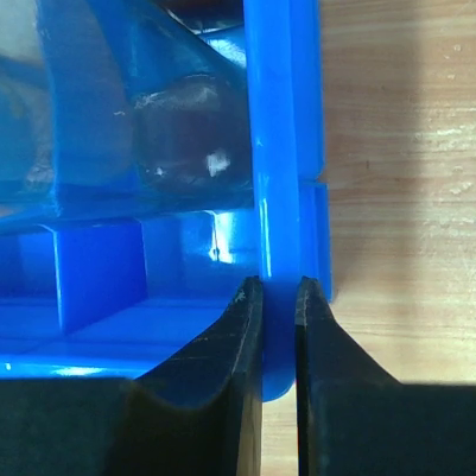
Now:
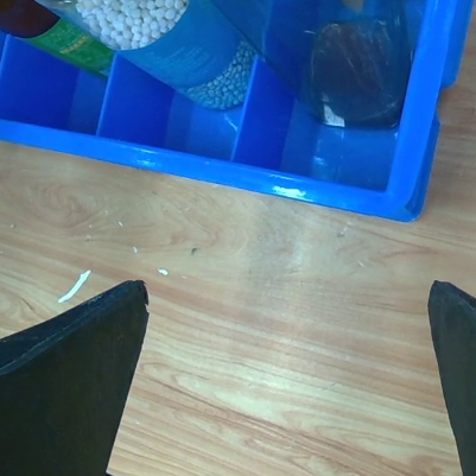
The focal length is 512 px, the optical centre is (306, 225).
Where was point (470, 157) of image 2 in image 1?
[377, 224]
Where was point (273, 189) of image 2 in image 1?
hidden
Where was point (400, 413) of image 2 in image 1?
out of view
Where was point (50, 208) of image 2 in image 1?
out of view
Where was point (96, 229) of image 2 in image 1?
out of view
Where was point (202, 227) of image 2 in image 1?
hidden
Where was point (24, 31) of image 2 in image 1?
out of view
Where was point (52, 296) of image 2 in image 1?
out of view
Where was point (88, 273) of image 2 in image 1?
out of view
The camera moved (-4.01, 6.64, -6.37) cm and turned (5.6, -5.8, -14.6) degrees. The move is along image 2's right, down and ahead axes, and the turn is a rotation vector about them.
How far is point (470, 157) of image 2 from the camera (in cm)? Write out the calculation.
Same point in image 1: (377, 224)
Lens distortion: small
Without the rotation = (377, 224) rotated by (-5.6, 5.8, 14.6) degrees = (422, 299)
Disparity in y = 299 - 157 = 142 px
Pixels from centre = 299 - 225 = 74 px
Depth = (focal length * move down - pixels from centre * move ahead) / disparity = (512 * 6.64 - 74 * (-6.37)) / 142 = (3399.68 - (-471.38)) / 142 = 3871.06 / 142 = 27.3 cm
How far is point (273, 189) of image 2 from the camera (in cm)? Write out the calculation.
Same point in image 1: hidden, so can't triangulate
Estimated depth: about 21.3 cm
